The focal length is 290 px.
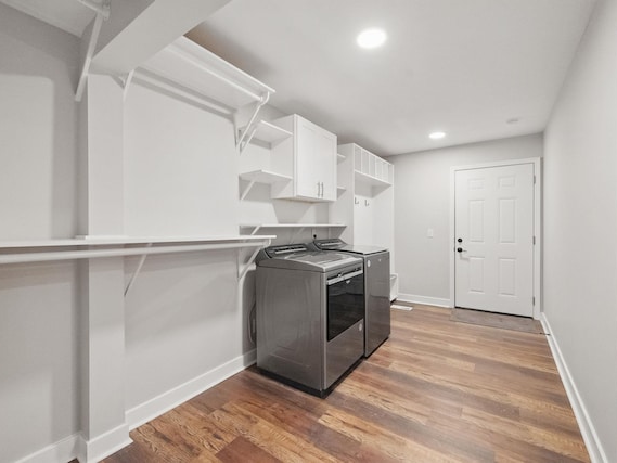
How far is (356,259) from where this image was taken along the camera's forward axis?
2588 millimetres

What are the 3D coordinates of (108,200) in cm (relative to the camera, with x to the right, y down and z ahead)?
(-106, -17, 152)

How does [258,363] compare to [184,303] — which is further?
[258,363]

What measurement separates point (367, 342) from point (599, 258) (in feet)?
5.77

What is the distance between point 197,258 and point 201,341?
1.99 ft

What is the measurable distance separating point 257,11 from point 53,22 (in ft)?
3.30

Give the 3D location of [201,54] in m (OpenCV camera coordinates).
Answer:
(-0.62, -1.02, 1.67)

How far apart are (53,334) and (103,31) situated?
1465 millimetres

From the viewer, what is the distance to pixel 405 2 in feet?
5.11

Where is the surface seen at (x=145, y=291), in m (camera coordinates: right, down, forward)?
(-1.01, 0.37, 1.78)

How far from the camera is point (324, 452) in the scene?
1.56 metres

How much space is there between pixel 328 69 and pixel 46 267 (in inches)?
84.5

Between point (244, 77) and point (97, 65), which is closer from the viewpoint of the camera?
point (97, 65)

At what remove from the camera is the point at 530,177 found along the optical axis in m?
3.85

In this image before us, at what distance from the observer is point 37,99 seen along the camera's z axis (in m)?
1.37

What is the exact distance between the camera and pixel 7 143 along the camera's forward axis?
1.29 m

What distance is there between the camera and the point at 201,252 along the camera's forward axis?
210 centimetres

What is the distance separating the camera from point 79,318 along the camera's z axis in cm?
151

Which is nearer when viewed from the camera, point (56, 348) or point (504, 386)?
point (56, 348)

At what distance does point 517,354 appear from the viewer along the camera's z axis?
110 inches

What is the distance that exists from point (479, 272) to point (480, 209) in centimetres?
89

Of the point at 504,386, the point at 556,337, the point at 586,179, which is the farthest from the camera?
the point at 556,337

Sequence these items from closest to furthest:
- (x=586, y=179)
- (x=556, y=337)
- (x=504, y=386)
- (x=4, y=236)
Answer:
(x=4, y=236) < (x=586, y=179) < (x=504, y=386) < (x=556, y=337)
